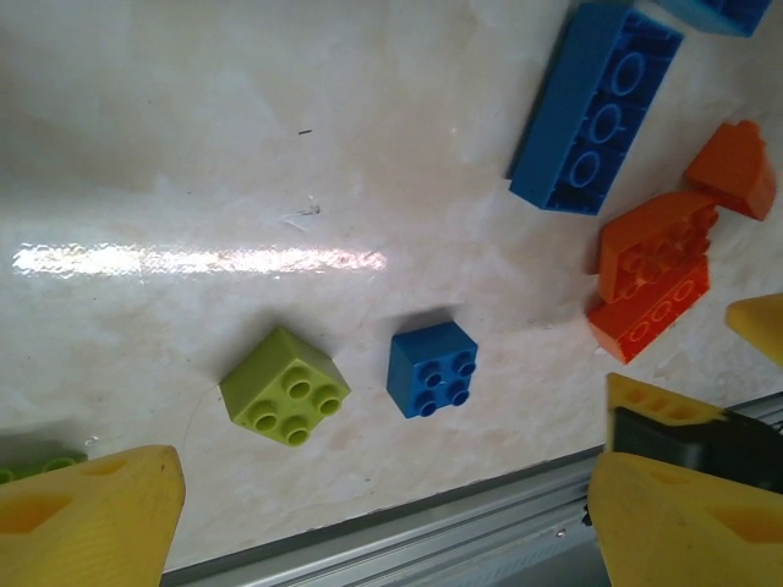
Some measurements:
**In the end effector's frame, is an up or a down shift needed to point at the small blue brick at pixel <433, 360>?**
down

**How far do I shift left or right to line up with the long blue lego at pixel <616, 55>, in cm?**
right: 7.3 centimeters

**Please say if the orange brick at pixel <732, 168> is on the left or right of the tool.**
right

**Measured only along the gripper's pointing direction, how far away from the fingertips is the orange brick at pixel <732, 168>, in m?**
0.157 meters

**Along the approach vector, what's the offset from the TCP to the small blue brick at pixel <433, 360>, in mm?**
93 millimeters

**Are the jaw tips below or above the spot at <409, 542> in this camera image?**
above

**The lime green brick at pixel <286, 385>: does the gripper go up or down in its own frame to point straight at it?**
down

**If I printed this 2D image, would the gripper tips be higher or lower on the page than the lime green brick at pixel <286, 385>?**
lower

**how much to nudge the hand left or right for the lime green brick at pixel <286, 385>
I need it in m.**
left: 0.033 meters

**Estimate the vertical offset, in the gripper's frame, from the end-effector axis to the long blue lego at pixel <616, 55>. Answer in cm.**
up: 7.5 centimeters

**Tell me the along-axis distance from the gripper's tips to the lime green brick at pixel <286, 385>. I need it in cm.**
6.0 centimeters

